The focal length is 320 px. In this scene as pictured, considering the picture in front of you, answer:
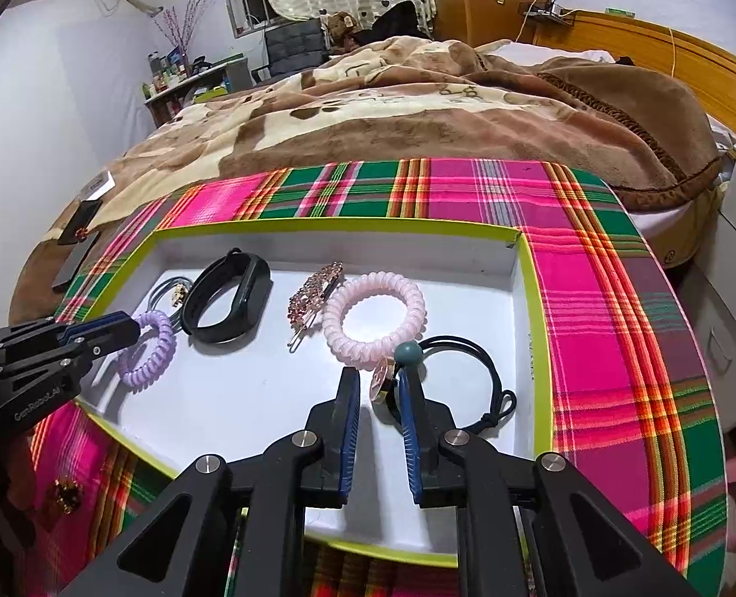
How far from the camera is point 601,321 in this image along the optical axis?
141 millimetres

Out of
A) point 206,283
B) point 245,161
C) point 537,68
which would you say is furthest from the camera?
point 537,68

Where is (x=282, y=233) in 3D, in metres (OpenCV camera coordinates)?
(-0.054, -0.041, 0.193)

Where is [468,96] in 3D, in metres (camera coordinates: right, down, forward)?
(0.252, -0.517, 0.656)

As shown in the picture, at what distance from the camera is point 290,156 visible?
1.611 feet

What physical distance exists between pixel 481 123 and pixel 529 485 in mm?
581

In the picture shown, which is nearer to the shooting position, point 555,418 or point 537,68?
point 555,418

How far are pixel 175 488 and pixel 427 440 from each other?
0.218 feet

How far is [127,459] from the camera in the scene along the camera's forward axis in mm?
125

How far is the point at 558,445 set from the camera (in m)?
0.107

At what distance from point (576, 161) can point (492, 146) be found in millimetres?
136

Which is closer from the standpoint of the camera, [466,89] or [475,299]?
[475,299]

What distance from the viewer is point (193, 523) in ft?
0.149

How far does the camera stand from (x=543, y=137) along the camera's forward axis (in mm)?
416

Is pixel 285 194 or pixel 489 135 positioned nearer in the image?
pixel 285 194

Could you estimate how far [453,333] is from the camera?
0.153 meters

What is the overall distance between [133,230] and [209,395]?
303 millimetres

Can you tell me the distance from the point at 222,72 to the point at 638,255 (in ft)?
8.274

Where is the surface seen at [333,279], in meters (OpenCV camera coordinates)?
(-0.020, -0.011, 0.183)

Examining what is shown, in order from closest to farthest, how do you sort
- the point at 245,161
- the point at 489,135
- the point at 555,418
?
the point at 555,418 → the point at 489,135 → the point at 245,161

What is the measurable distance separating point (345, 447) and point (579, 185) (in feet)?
0.949

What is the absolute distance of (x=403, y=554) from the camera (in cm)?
7.4

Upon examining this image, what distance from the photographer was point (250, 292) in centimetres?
17.0
